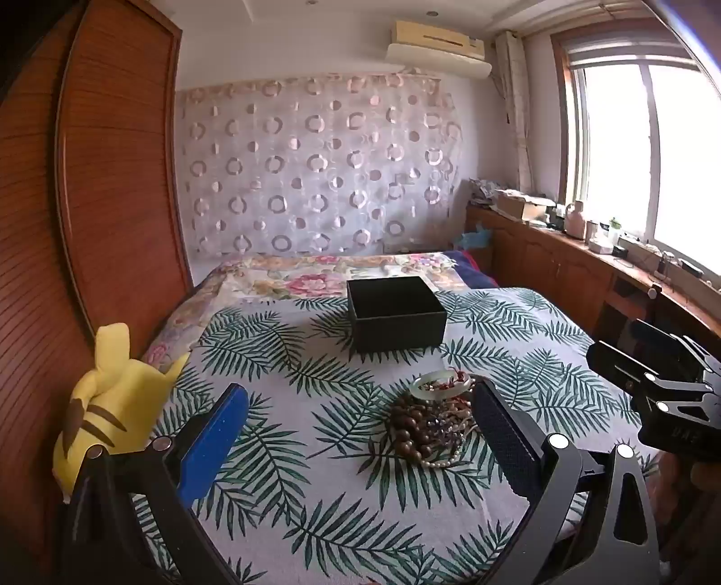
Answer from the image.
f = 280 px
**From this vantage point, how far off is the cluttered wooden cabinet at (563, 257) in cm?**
123.1 centimetres

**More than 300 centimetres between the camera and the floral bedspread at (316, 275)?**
no

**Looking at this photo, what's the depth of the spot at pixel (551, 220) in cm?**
153.0 centimetres

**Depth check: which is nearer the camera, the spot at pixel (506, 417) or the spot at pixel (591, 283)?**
the spot at pixel (506, 417)

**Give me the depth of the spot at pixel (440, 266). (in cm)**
145.7 centimetres

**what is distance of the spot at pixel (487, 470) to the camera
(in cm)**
21.3 centimetres

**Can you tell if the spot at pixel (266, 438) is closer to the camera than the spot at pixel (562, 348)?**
yes

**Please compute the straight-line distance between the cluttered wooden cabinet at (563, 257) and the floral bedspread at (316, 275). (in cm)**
137.4 centimetres

